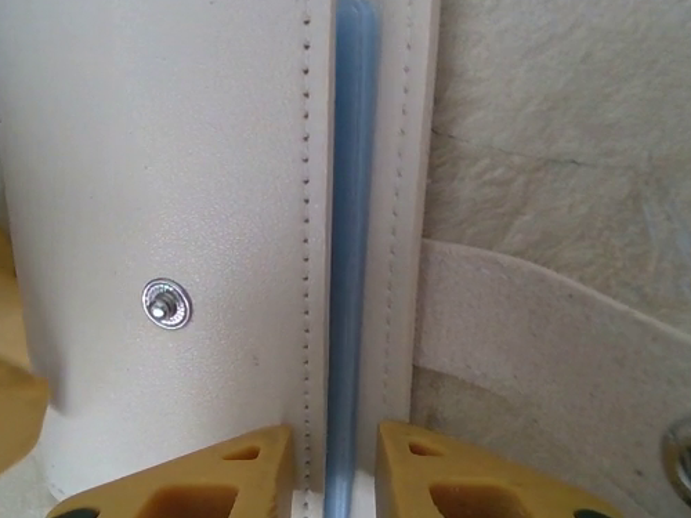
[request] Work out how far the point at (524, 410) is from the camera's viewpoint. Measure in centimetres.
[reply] 8.7
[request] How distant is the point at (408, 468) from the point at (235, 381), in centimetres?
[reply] 3.1
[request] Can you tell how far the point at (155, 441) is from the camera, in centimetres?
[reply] 9.8
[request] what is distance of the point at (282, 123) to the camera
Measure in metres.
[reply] 0.074
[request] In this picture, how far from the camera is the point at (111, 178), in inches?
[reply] 3.3
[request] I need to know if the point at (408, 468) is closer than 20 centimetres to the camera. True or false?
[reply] true
